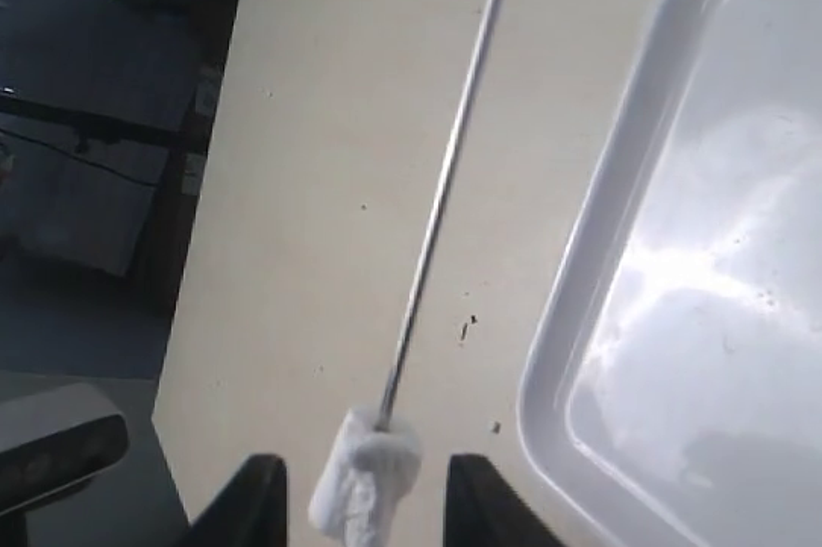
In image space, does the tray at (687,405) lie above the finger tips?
Yes.
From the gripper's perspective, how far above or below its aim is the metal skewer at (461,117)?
3.3 centimeters up.
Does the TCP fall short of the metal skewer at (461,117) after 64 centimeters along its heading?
No.
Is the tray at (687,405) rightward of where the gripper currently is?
Yes.
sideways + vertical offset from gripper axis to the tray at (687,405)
9.5 centimeters right; 3.2 centimeters down.
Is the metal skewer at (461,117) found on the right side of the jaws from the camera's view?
Yes.
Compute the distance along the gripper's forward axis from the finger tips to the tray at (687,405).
9.5 centimeters.
